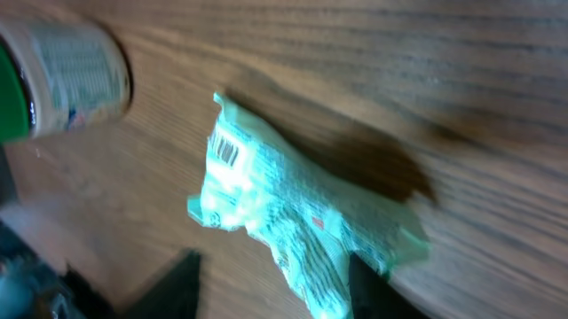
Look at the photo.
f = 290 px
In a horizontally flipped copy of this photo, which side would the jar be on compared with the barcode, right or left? Right.
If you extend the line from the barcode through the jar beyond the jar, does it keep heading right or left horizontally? Left.
